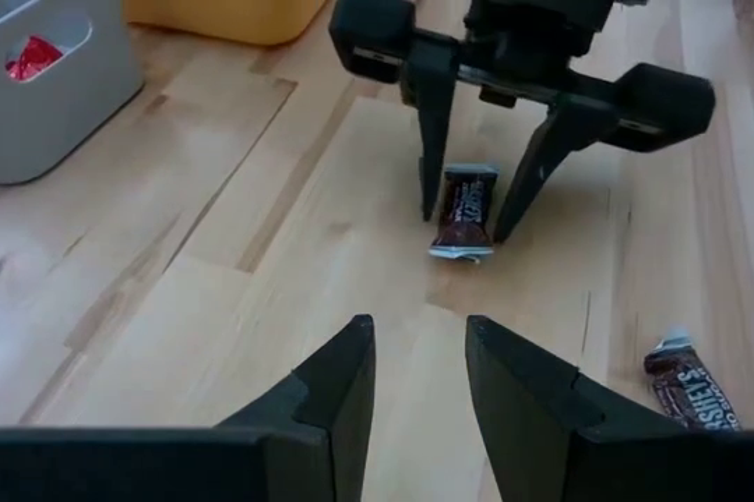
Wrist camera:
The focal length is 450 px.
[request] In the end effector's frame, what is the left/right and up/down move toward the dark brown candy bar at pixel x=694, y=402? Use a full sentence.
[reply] To line the gripper up with the dark brown candy bar at pixel x=694, y=402 in its own frame, it should move 0.121 m to the right and 0.066 m down.
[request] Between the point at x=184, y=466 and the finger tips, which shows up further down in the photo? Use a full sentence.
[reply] In the photo, the point at x=184, y=466 appears further down.
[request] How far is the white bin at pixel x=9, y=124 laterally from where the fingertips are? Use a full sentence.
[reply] The left/right gap between the gripper fingers and the white bin at pixel x=9, y=124 measures 0.208 m to the left.
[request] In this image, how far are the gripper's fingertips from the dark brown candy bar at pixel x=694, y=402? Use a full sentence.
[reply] The separation between the fingertips and the dark brown candy bar at pixel x=694, y=402 measures 0.150 m.
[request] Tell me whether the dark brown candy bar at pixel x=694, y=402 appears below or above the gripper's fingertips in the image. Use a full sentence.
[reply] The dark brown candy bar at pixel x=694, y=402 appears below the gripper's fingertips in the image.
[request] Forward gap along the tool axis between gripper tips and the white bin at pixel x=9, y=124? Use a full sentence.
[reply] Only counting the approach direction, the white bin at pixel x=9, y=124 is forward of the fingertip plane by 0.149 m.
